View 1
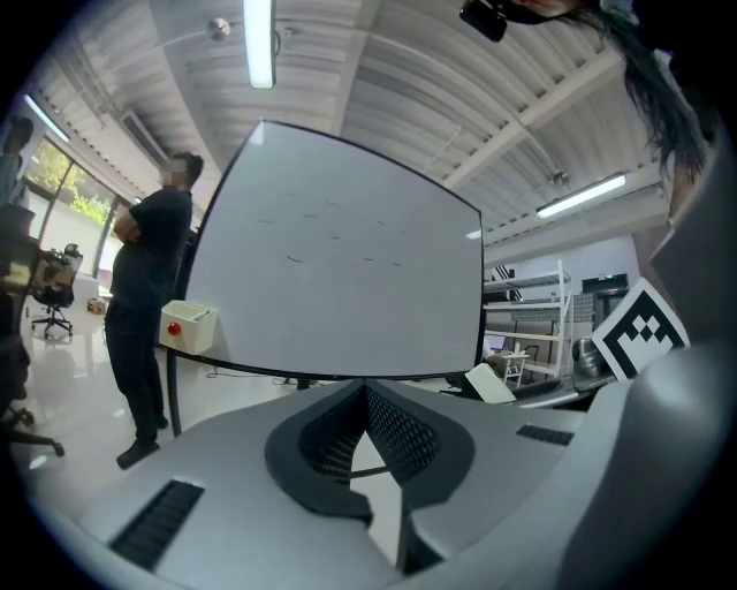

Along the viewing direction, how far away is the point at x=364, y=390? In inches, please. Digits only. 3.9
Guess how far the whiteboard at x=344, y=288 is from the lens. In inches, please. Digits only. 21.3
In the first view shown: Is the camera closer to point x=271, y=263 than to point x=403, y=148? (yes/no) yes
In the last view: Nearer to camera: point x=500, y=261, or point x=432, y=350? point x=432, y=350
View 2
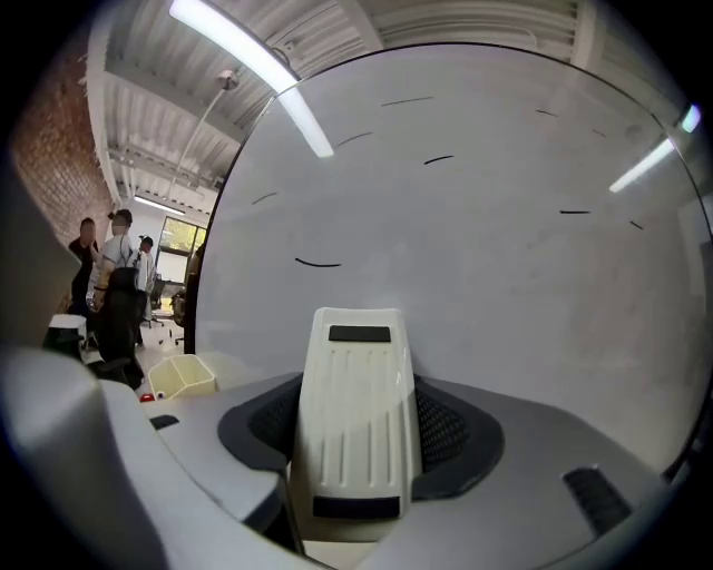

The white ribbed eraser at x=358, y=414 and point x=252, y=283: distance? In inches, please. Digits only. 7.6
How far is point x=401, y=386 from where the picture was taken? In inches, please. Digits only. 2.7
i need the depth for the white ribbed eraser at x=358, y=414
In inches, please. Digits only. 2.4
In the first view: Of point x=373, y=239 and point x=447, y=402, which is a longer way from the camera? point x=373, y=239
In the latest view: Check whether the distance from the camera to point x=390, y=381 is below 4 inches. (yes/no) yes
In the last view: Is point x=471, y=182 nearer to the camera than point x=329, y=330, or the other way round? point x=329, y=330
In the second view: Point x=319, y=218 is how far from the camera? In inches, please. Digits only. 6.3
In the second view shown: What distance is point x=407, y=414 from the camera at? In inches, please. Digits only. 2.4
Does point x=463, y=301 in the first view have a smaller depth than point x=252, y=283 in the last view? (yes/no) no
